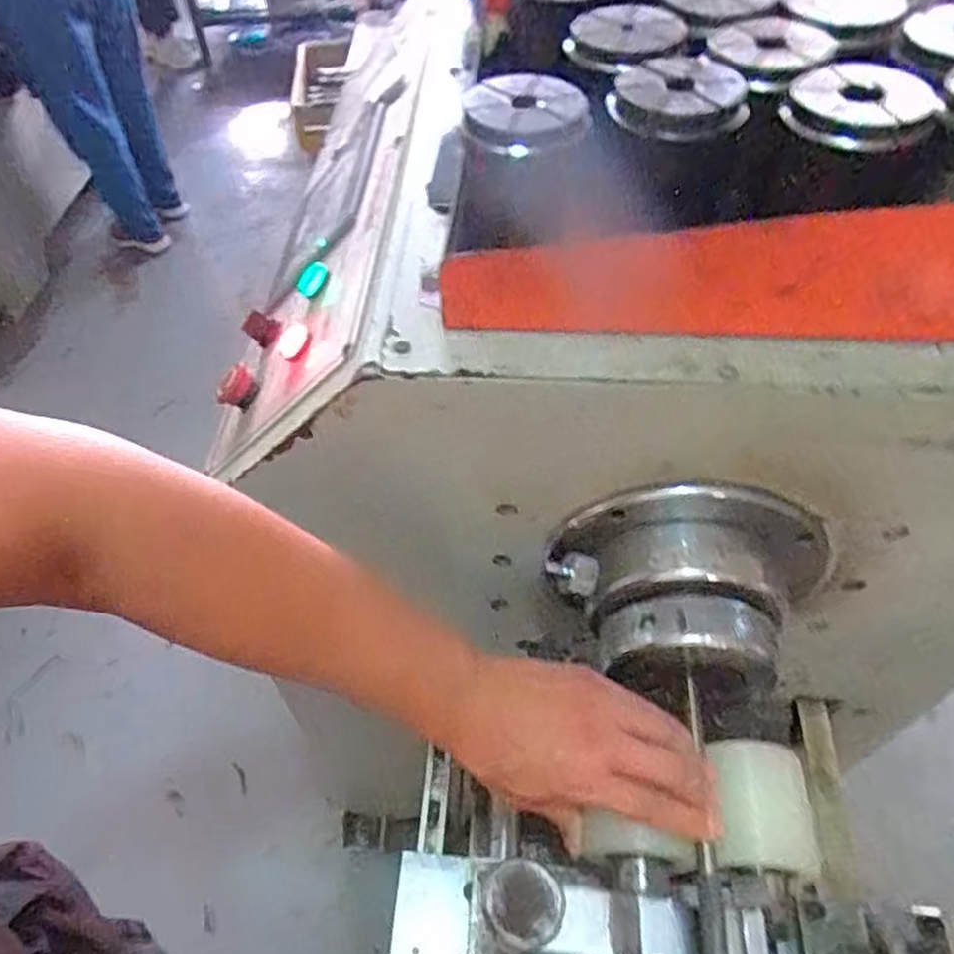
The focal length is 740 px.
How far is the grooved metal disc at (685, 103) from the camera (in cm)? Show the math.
Edges: (604, 102), (748, 96)
Actual size ≈ 8.1 cm
Size in the image = √((748 - 604)² + (102 - 96)²) = 144 px
Distance from the camera = focal length × actual size / size in the image = 740 × 8.1 / 144 = 41.6 cm
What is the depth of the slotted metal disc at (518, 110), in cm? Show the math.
Edges: (462, 115), (591, 115)
Actual size ≈ 7.2 cm
Size in the image = 591 - 462 = 129 px
Distance from the camera = focal length × actual size / size in the image = 740 × 7.2 / 129 = 41.3 cm
